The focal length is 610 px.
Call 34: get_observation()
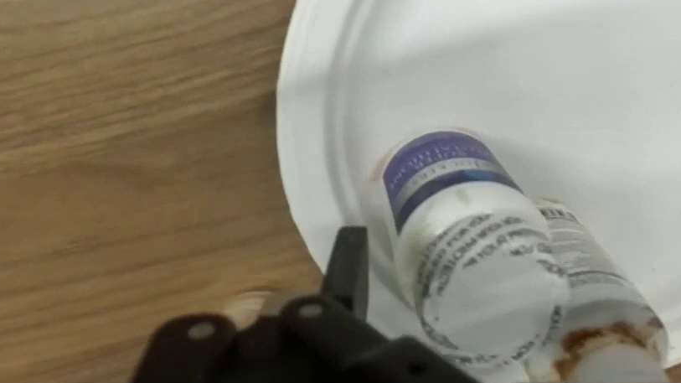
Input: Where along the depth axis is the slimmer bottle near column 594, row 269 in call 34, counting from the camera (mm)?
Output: Around 170 mm.
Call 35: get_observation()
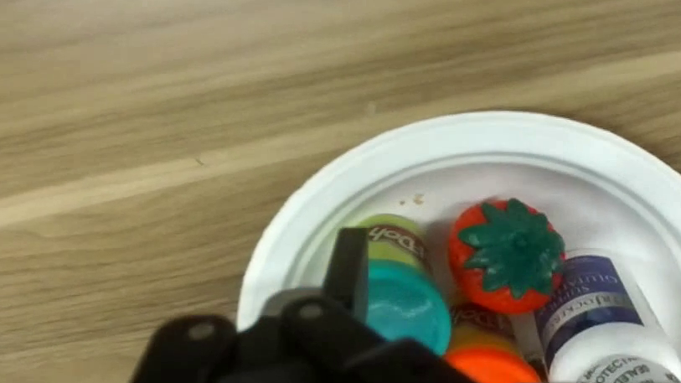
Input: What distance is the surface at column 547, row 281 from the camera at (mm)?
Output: About 224 mm from the camera.
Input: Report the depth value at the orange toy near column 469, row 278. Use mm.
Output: Looks like 231 mm.
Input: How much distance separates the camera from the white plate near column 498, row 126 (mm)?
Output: About 222 mm from the camera.
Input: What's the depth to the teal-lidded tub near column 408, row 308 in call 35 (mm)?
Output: That's 219 mm.
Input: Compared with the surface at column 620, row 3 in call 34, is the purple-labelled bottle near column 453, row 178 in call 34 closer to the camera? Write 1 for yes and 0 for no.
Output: 1
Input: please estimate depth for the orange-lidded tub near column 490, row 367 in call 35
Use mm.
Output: 224 mm, roughly.
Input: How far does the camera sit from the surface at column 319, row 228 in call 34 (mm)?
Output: Somewhere near 216 mm.
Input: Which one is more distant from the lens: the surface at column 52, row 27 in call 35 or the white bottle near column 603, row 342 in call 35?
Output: The surface at column 52, row 27 in call 35.
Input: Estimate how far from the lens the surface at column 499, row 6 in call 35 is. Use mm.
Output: The camera is 222 mm from the surface at column 499, row 6 in call 35.
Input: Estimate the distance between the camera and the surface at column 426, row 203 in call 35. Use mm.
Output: That's 258 mm.
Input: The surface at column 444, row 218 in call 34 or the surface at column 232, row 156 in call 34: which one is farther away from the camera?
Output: The more distant is the surface at column 232, row 156 in call 34.
